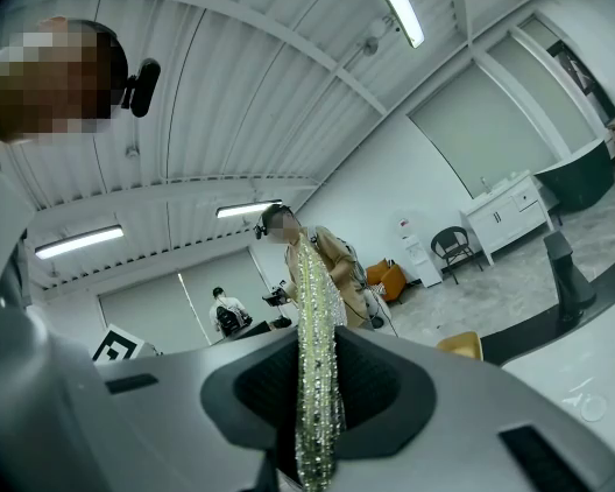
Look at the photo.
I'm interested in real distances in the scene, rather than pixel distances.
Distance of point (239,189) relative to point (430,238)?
About 10.1 feet.

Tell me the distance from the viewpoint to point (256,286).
Roughly 13.8 feet from the viewpoint.

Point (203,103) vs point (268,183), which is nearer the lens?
Point (203,103) is closest.

